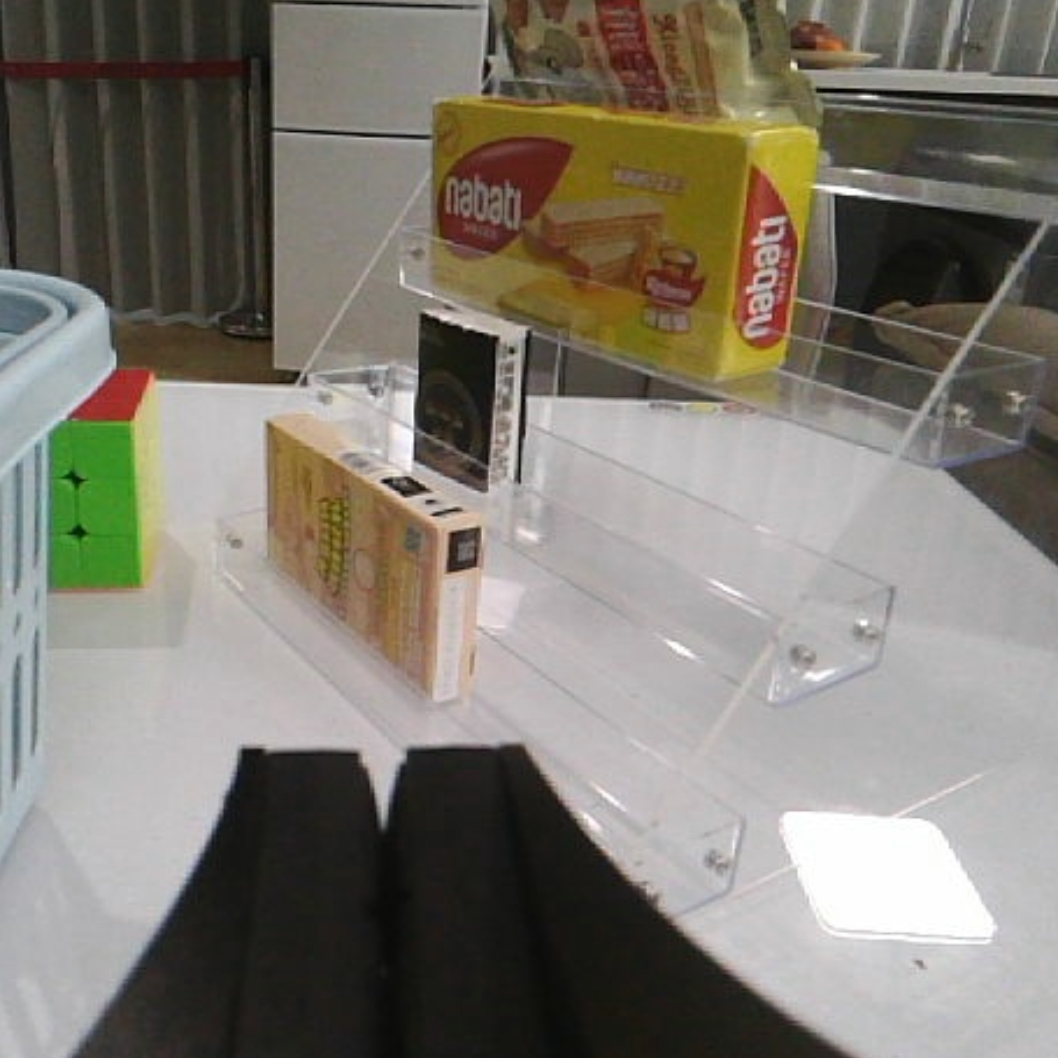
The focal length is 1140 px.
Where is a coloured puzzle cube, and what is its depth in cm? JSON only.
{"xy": [108, 445], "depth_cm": 54.6}
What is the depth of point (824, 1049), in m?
0.070
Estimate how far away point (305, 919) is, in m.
0.086
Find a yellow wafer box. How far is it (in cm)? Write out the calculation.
Position in the image: (640, 236)
Edges: (606, 345), (628, 111)
Apparent size = sqrt((628 - 606)**2 + (345 - 111)**2) = 235 px
Real size ~ 9.1 cm
Distance = focal length * real size / apparent size = 1140 * 9.1 / 235 = 44.1 cm
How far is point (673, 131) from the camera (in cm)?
42.8
